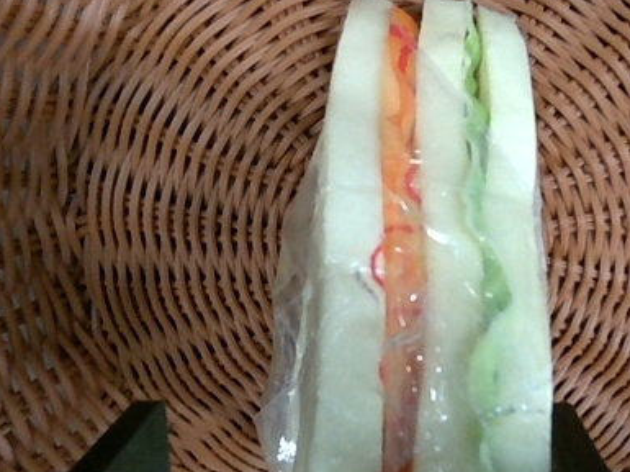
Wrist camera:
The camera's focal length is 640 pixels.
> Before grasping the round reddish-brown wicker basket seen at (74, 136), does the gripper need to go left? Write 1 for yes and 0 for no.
1
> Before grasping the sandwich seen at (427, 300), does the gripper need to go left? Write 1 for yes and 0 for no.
0
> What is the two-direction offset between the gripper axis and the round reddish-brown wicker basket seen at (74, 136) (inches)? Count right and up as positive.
(-4, 3)
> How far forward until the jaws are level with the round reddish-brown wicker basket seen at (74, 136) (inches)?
2
